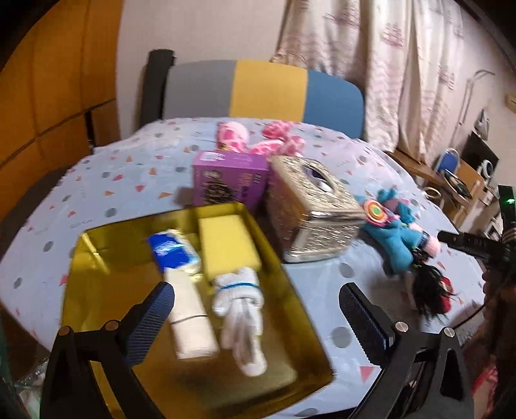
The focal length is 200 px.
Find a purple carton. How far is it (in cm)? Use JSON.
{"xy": [230, 180], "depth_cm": 30.3}
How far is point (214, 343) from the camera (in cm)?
17.8
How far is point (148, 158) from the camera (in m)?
0.49
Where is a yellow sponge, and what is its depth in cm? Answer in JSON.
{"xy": [227, 245], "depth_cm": 26.4}
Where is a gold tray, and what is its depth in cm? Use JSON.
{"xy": [96, 245], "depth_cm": 24.5}
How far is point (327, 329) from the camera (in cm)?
21.9
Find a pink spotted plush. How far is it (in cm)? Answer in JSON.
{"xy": [233, 137], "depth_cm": 37.4}
